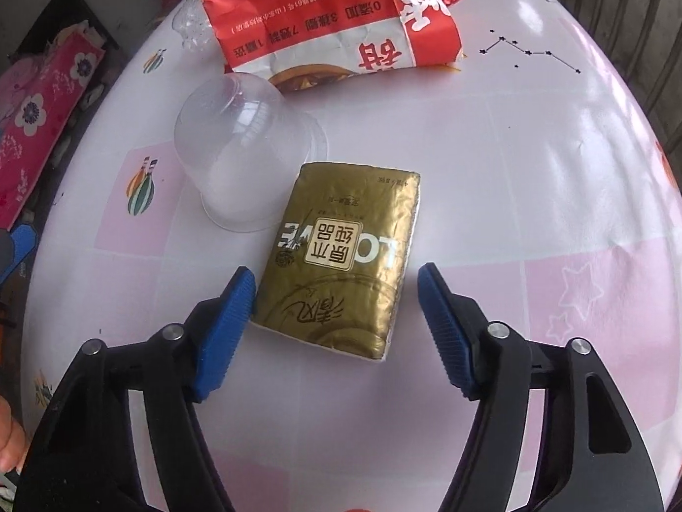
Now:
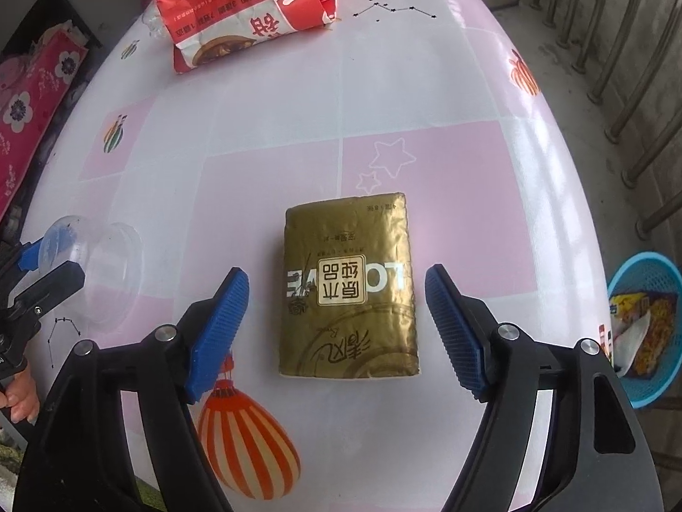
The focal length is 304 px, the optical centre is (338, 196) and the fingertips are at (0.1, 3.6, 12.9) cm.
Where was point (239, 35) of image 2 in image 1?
[337, 65]
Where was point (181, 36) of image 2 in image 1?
[241, 57]
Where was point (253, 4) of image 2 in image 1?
[367, 23]
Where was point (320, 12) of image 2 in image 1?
[456, 47]
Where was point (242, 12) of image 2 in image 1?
[346, 32]
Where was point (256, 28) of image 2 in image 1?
[366, 59]
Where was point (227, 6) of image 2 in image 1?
[322, 20]
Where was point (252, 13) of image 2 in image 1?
[363, 36]
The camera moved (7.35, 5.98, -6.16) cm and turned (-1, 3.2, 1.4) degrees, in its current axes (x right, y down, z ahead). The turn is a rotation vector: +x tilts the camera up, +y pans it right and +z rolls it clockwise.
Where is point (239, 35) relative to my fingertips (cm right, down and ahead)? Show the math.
Match in image 1: (337, 65)
Lens distortion: too large to triangulate
Depth by eye ≈ 22.5 cm
Right of the camera ≈ -8.6 cm
Down from the camera ≈ -13.8 cm
Offset = (right, down, depth) - fingertips = (-8.6, -13.8, 22.5) - (0.1, 3.6, 12.9) = (-8.7, -17.4, 9.6) cm
Would closing now pinch that exact spot? no
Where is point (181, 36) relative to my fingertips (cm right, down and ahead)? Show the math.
Match in image 1: (241, 57)
Lens distortion: too large to triangulate
Depth by eye ≈ 22.5 cm
Right of the camera ≈ -14.5 cm
Down from the camera ≈ -14.7 cm
Offset = (right, down, depth) - fingertips = (-14.5, -14.7, 22.5) - (0.1, 3.6, 12.9) = (-14.6, -18.3, 9.6) cm
Would closing now pinch that exact spot? no
